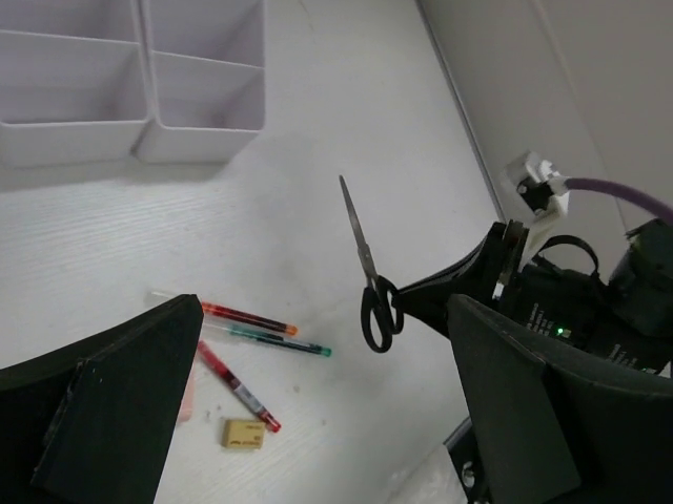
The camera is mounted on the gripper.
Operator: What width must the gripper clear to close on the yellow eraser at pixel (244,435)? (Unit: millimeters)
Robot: Roughly 23mm
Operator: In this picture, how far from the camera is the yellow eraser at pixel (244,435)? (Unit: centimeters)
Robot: Roughly 35.0cm
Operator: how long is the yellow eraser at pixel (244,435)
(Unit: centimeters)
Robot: Roughly 3.4cm
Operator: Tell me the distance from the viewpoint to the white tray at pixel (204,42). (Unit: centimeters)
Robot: Roughly 36.2cm
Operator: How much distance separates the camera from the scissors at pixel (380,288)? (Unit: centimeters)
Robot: Roughly 36.3cm
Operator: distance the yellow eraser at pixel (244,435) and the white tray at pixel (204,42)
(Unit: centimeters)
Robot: Roughly 34.5cm
